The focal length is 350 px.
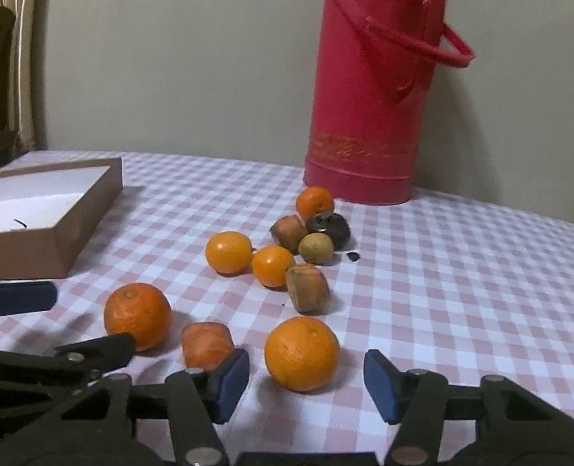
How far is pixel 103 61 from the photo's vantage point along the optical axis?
59.9cm

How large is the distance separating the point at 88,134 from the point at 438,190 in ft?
2.382

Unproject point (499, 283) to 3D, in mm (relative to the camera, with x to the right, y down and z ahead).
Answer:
(197, 42, 280)

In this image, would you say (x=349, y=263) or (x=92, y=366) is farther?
(x=349, y=263)

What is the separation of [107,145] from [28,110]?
0.281 meters

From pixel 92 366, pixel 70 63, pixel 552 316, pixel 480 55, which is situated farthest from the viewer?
pixel 70 63

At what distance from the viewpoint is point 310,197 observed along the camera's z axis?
34.7cm

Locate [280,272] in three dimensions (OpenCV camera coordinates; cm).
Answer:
(-0.4, 2.8, 24.6)

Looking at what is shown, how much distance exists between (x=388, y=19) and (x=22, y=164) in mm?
721

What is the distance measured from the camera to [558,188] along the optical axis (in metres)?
0.469

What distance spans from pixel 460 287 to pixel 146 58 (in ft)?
2.128

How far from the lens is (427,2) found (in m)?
0.293

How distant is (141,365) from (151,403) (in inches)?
4.32

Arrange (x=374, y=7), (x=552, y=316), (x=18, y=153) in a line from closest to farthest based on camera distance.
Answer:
(x=552, y=316), (x=374, y=7), (x=18, y=153)

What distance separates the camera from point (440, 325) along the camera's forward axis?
0.736 ft

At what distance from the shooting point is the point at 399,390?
89 millimetres

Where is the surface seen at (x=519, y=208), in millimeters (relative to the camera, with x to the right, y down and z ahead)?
(397, -53, 505)

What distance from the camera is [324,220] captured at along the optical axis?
0.311m

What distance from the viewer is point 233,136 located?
601mm

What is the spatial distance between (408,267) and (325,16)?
327 mm

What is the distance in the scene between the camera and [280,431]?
0.147 m

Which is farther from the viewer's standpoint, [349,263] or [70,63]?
[70,63]
